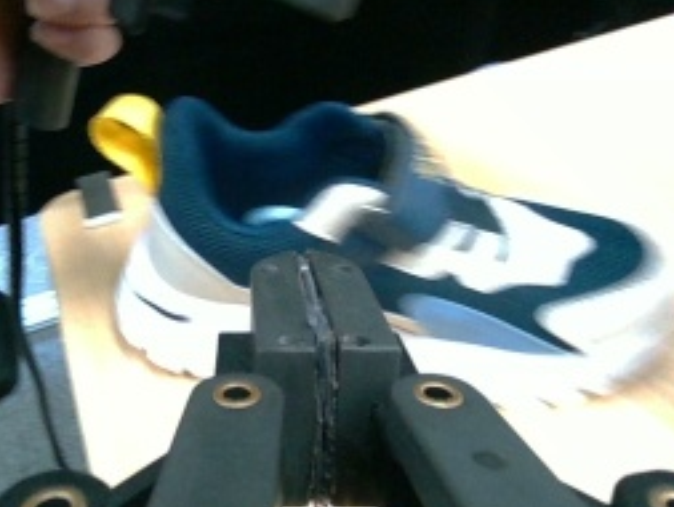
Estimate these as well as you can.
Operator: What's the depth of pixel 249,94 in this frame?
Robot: 102.5 cm.
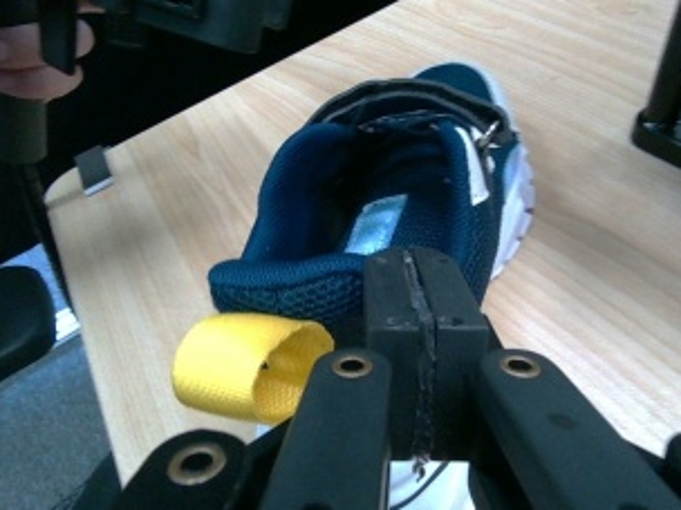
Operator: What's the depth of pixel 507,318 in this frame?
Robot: 19.9 cm.
